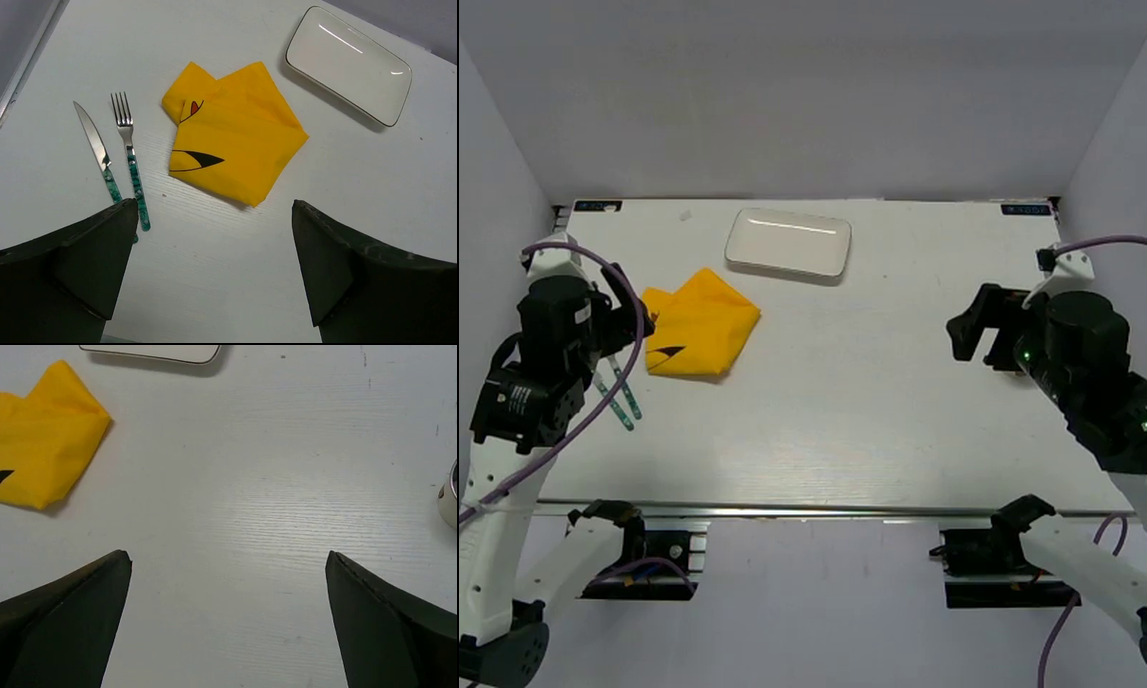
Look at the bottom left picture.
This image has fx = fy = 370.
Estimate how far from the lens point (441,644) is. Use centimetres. About 6.4 cm.
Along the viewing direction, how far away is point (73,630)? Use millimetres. The depth is 103 mm.
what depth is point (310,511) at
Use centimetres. 45.2 cm from the camera.
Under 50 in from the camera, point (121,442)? yes
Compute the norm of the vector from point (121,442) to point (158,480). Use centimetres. The distance is about 9.3 cm.
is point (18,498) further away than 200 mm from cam yes
